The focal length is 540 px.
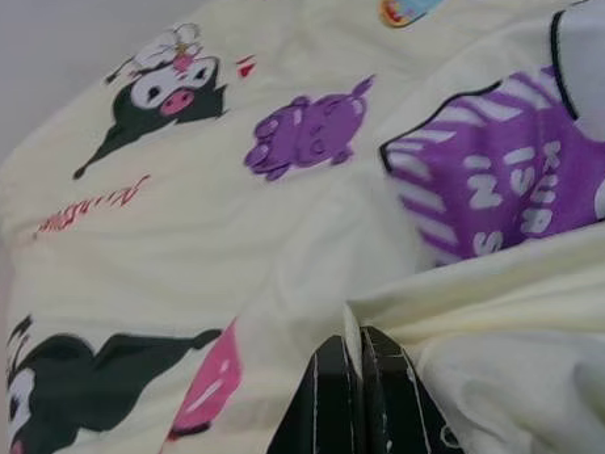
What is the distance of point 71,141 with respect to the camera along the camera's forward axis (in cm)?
68.4

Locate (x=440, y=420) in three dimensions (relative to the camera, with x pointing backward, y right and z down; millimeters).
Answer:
(-77, 20, 29)

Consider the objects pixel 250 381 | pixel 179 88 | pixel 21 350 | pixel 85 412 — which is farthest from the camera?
pixel 179 88

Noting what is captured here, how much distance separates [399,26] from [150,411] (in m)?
0.349

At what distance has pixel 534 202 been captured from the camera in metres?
0.141

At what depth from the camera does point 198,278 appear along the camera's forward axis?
36.3 centimetres

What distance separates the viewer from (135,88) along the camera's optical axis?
68.5 centimetres

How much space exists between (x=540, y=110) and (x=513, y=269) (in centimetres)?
5.6

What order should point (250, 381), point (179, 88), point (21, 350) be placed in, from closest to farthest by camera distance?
point (250, 381)
point (21, 350)
point (179, 88)

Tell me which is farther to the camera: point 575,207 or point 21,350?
point 21,350

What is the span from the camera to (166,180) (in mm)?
501

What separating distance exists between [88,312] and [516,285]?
0.350 m

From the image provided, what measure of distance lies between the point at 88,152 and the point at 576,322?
0.637 meters

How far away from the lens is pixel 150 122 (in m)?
0.624

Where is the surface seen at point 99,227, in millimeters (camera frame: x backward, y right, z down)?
(-498, -188, 1)

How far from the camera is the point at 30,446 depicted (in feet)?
1.044

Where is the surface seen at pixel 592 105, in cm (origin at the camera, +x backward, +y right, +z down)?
(-14.1, 7.6, -3.2)

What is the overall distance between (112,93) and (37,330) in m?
0.389

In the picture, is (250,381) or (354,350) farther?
(250,381)

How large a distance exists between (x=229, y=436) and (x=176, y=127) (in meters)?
0.499

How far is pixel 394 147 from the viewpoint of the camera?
0.477 ft

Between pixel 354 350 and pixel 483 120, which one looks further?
pixel 483 120

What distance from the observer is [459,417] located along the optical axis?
8.7cm
